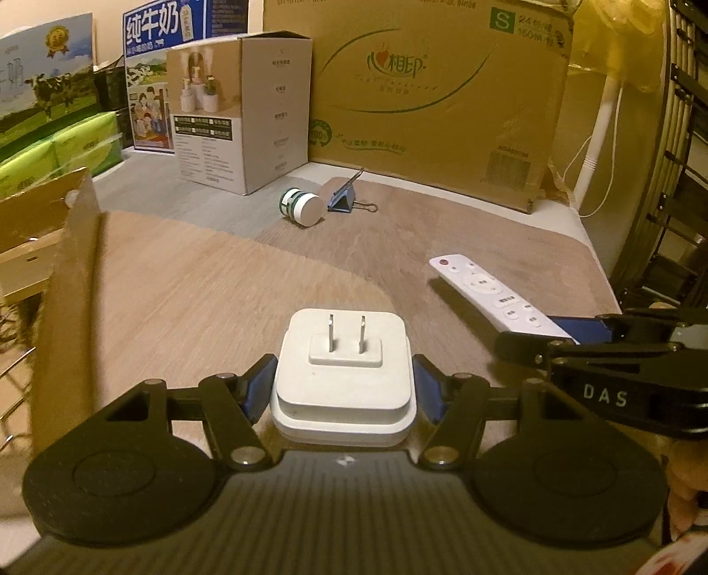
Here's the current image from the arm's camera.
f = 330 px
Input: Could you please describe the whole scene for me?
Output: A gripper with black arms and blue pads holds a white two-pronged plug above a brown tabletop, while another gripper marked DAS holds a white remote on the right. A blue binder clip and a small white and green cylindrical item sit farther back on the table. Several printed cartons, including a large brown cardboard box, line the back and left of the scene.
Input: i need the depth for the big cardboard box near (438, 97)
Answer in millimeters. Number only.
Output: 335
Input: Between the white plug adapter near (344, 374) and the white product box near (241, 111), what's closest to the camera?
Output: white plug adapter
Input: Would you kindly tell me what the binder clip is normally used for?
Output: Holding sheets of paper together.
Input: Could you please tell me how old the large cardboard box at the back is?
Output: I can't tell its age from the photo.
